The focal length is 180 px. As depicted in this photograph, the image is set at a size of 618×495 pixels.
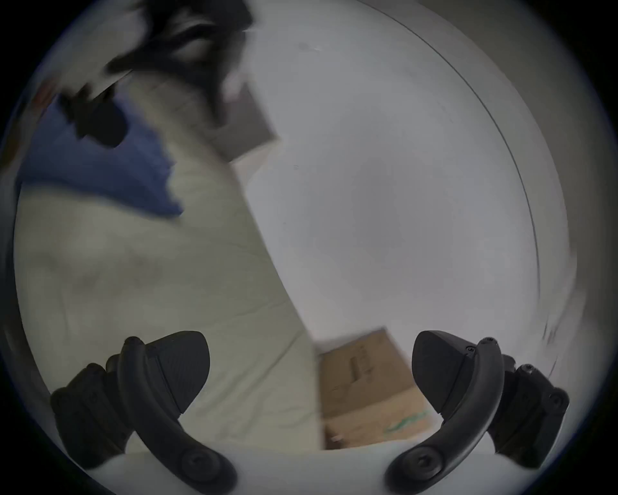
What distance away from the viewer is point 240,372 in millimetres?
379

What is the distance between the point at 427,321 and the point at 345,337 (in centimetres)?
62.8

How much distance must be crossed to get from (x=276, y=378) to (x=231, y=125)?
115.8 cm

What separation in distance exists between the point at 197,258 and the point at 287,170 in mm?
893

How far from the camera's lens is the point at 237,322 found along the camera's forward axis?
48.6 centimetres

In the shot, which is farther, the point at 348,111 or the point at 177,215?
the point at 348,111

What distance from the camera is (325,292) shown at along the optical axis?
1.163 metres

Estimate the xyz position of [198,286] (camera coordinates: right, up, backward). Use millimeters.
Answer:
(-282, -97, -408)

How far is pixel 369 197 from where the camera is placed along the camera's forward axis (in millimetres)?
1094

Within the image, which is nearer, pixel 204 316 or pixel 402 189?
pixel 204 316

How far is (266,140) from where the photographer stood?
3.546ft

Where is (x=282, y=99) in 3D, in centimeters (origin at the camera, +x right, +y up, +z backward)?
(-20.1, 114.1, -110.1)

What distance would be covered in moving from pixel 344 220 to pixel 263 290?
2.140ft

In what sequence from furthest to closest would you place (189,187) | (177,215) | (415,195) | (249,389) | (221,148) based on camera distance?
(415,195) > (221,148) > (189,187) > (177,215) > (249,389)

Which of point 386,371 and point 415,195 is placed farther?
point 415,195

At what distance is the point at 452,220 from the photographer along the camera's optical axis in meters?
1.030

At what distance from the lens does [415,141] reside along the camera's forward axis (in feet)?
3.359

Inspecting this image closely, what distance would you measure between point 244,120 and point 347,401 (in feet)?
4.929

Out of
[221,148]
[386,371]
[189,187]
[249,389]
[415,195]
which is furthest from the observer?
[415,195]

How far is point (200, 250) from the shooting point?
0.469m

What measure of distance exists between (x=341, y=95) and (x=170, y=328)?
1.611 meters

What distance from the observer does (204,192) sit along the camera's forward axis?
0.599m

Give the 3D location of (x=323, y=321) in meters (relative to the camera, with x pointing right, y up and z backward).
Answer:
(0.101, -0.497, -1.178)
